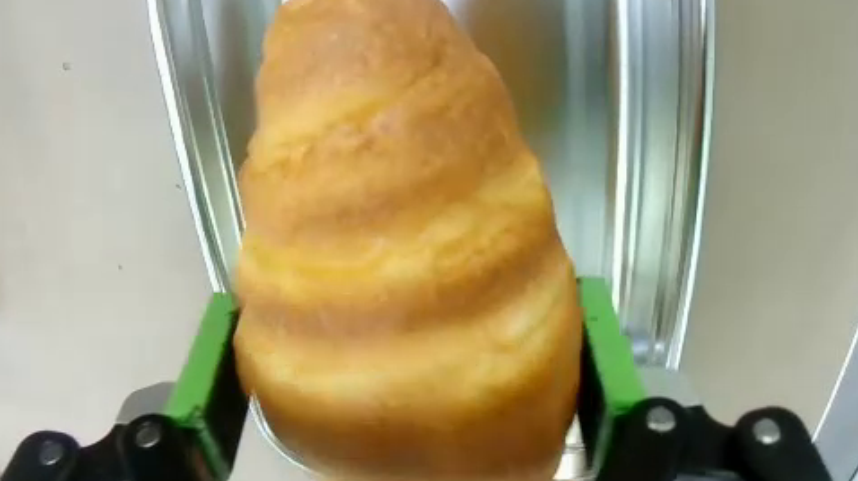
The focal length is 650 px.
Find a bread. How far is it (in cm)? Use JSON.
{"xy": [408, 343], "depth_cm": 9.8}
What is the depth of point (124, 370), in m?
0.28
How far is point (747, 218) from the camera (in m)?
0.20
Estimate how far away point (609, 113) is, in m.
0.19
